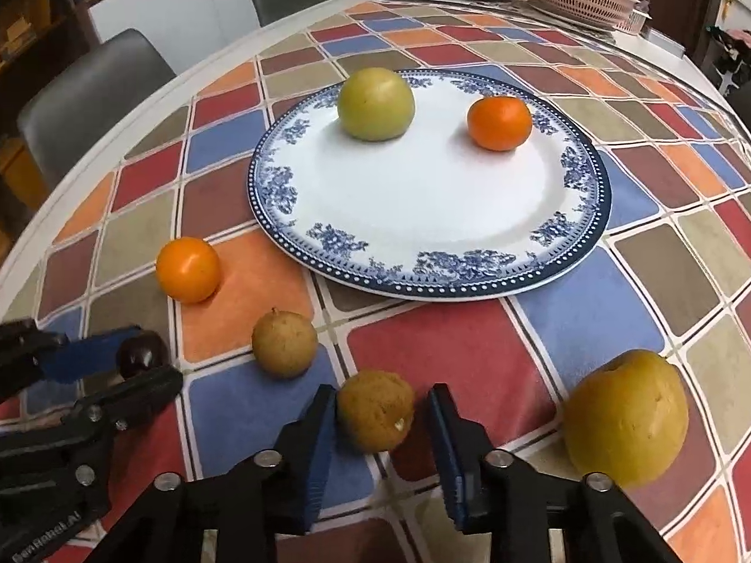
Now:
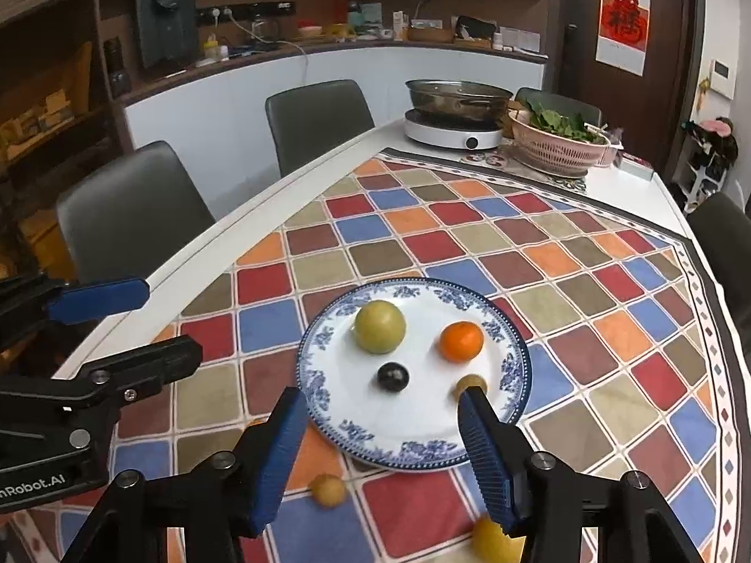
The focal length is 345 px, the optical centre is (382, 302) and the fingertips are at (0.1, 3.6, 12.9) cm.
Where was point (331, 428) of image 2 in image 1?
[295, 236]
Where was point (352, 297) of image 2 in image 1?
[337, 89]
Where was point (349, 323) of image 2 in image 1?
[333, 114]
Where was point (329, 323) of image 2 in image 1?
[304, 117]
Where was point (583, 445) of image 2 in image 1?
[683, 281]
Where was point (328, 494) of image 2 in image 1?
[287, 354]
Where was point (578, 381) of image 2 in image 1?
[661, 201]
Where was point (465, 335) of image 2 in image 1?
[504, 108]
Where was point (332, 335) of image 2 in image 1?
[308, 128]
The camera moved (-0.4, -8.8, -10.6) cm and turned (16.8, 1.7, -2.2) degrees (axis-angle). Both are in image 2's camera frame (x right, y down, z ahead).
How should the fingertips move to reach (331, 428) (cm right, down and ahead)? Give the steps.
Same point in image 1: (295, 236)
Lens distortion: too large to triangulate
Depth by eye ≈ 26.4 cm
Right of the camera ≈ -4.1 cm
Down from the camera ≈ 10.2 cm
Offset = (right, down, depth) - fingertips = (-4.1, 10.2, 26.4) - (0.1, 3.6, 12.9) = (-4.2, 6.6, 13.5) cm
Between the fingers? no
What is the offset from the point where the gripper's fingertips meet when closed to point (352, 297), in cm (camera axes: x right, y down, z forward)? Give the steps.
Same point in image 1: (337, 89)
Lens distortion: too large to triangulate
Depth by eye ≈ 37.4 cm
Right of the camera = (x - centre x) * depth / focal length = (352 - 382) * 37.4 / 345 = -3.3 cm
Down from the camera = (y - centre y) * depth / focal length = (297 - 302) * 37.4 / 345 = -0.5 cm
Offset = (right, down, depth) - fingertips = (-3.3, -0.5, 37.4) - (0.1, 3.6, 12.9) = (-3.4, -4.1, 24.5) cm
Between the fingers? no
